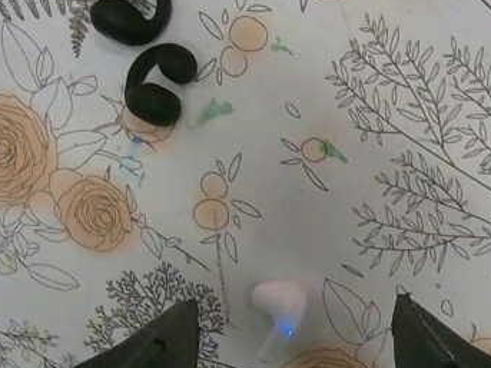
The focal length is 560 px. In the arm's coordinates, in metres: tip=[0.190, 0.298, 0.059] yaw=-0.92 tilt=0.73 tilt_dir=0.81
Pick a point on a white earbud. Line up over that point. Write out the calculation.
White earbud: pixel (279, 299)
Where the gripper would land: (316, 276)
Offset right in the picture ≈ -0.013 m
Offset up in the picture ≈ -0.009 m
Picture right, in the arm's axes = (cos(yaw), sin(yaw)) = (cos(-0.92), sin(-0.92)) = (0.606, -0.796)
Picture up, in the arm's axes = (-sin(yaw), cos(yaw)) = (0.796, 0.606)
Move = offset right · picture right + offset up · picture up = -0.013 · (0.606, -0.796) + (-0.009) · (0.796, 0.606) = (-0.015, 0.005) m
Target = tip + move = (0.190, 0.298) + (-0.015, 0.005) = (0.175, 0.303) m
Distance to move = √((-0.015)² + 0.005²) = 0.016 m
Lined up already (within 0.02 m)? 0.016 < 0.02, so yes
